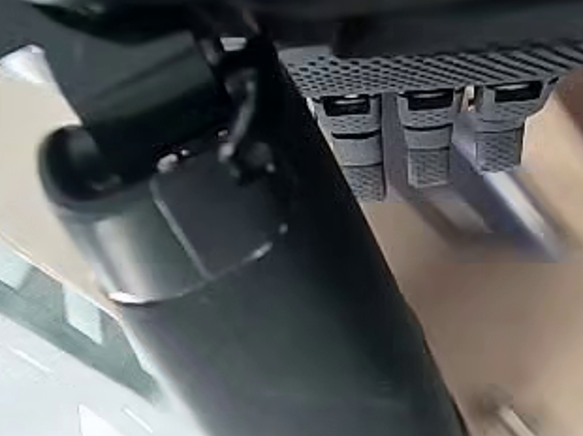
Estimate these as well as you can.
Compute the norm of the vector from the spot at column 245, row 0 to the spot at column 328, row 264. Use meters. 0.028
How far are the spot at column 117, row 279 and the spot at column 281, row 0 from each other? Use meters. 0.033
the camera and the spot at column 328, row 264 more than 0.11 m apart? no
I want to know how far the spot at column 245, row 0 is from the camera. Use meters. 0.052
